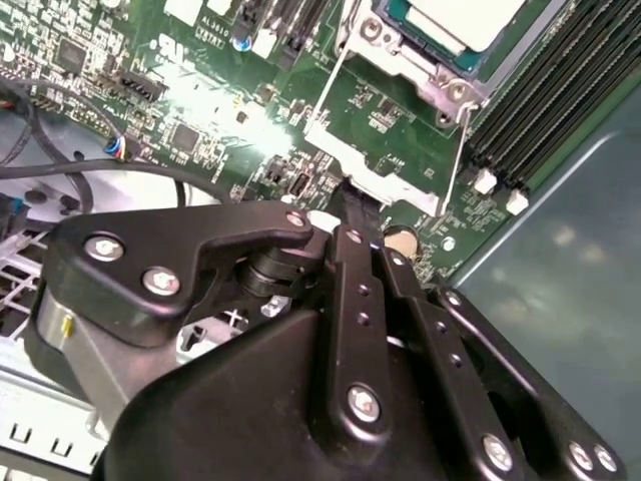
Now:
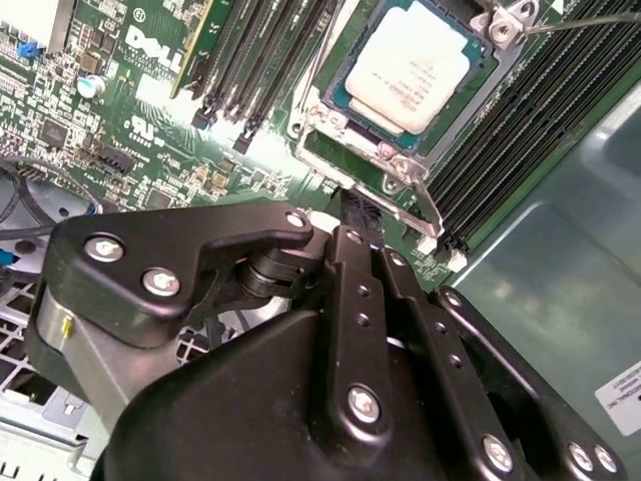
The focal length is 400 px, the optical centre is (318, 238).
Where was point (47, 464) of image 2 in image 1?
[64, 424]
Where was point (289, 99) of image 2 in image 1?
[338, 13]
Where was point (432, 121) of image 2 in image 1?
[496, 38]
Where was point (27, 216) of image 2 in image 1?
[40, 153]
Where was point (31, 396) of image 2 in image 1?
hidden
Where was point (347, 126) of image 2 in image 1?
[401, 44]
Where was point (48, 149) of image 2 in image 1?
[64, 76]
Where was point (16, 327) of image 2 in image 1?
[28, 276]
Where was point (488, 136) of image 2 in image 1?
[557, 57]
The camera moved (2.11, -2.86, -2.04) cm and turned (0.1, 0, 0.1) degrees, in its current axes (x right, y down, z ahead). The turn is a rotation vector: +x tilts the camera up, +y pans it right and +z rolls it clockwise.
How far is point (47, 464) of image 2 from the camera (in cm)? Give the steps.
Match in image 1: (64, 424)
Lens distortion: small
With the camera's turn undone = (64, 424) rotated by (-0.1, 0, -0.1) degrees = (64, 425)
Parallax in y = 425 - 464 = -39 px
Pixels from centre = 425 - 238 = 187 px
Depth = (focal length * move down - pixels from centre * move ahead) / parallax = (400 * (-2.86) - 187 * (-2.04)) / (-39) = (-1144 - (-381.48)) / (-39) = -762.52 / (-39) = 19.6 cm
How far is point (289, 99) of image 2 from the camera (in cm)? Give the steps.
Match in image 1: (338, 13)
Lens distortion: small
With the camera's turn undone = (338, 13) rotated by (-0.1, 0, -0.1) degrees = (338, 14)
Parallax in y = 14 - 99 = -85 px
Pixels from centre = 14 - 238 = -224 px
Depth = (focal length * move down - pixels from centre * move ahead) / parallax = (400 * (-2.86) - (-224) * (-2.04)) / (-85) = (-1144 - 456.96) / (-85) = -1600.96 / (-85) = 18.8 cm
